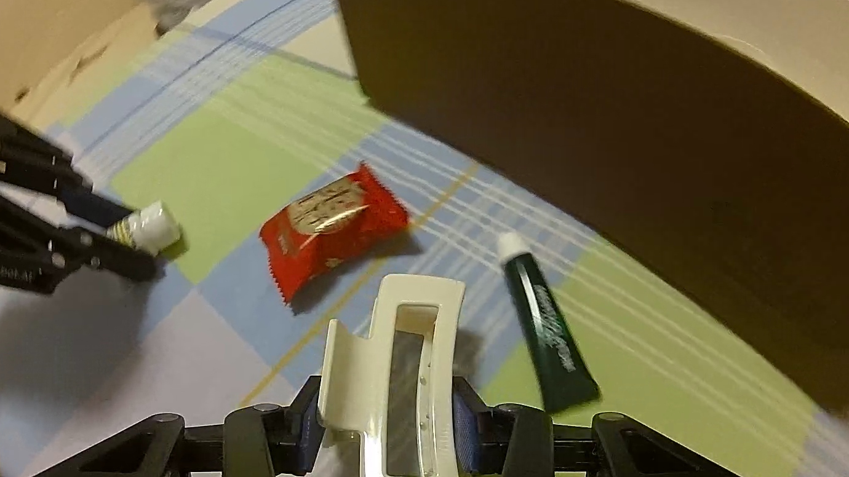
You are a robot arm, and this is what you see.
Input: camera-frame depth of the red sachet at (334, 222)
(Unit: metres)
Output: About 0.201m.
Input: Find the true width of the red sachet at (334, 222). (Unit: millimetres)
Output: About 36mm.
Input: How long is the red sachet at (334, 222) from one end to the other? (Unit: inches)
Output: About 2.6in.
